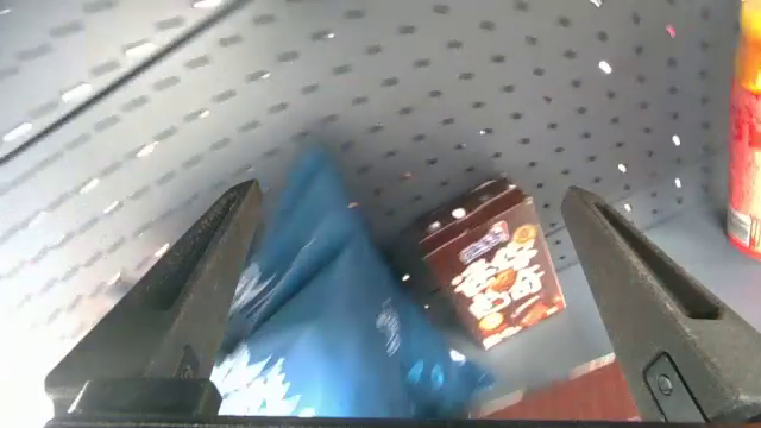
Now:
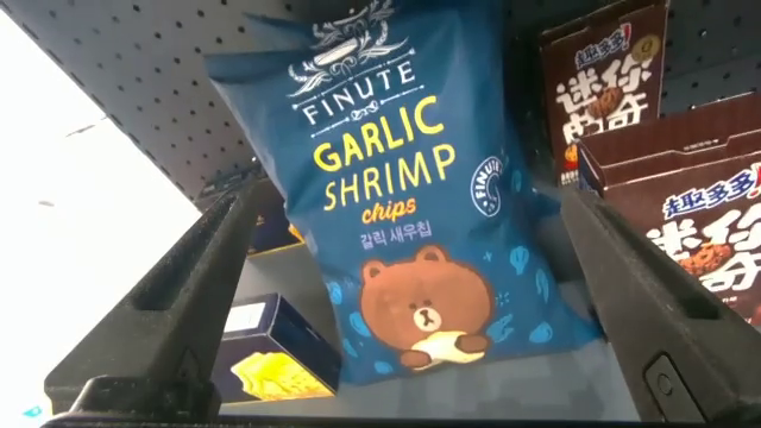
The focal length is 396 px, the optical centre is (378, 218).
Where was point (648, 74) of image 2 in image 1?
[535, 251]
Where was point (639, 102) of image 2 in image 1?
[535, 272]
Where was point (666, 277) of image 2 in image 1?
on the gripper
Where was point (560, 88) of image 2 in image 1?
[455, 281]
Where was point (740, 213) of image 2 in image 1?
out of view
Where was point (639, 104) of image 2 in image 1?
[535, 273]
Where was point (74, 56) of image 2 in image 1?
out of view
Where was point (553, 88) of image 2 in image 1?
[448, 283]
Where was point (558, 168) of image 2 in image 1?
[478, 337]
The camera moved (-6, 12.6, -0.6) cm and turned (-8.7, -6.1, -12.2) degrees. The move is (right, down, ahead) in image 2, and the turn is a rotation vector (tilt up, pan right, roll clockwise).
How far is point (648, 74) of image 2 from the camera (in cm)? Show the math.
Match in image 1: (535, 251)
Lens distortion: small
With the camera's turn undone = (535, 251) rotated by (8.7, 6.1, 12.2) degrees = (580, 230)
Shift in y = 230 - 74 = 156 px
Pixels from centre = 230 - 218 = 12 px
Depth = (focal length · move down - pixels from centre · move ahead) / shift = (396 · 12.6 - 12 · (-0.6)) / 156 = (4989.6 - (-7.2)) / 156 = 4996.8 / 156 = 32.0 cm
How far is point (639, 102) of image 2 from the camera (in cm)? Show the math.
Match in image 1: (535, 272)
Lens distortion: small
With the camera's turn undone = (535, 272) rotated by (8.7, 6.1, 12.2) degrees = (574, 251)
Shift in y = 251 - 102 = 149 px
Pixels from centre = 251 - 218 = 33 px
Depth = (focal length · move down - pixels from centre · move ahead) / shift = (396 · 12.6 - 33 · (-0.6)) / 149 = (4989.6 - (-19.8)) / 149 = 5009.4 / 149 = 33.6 cm
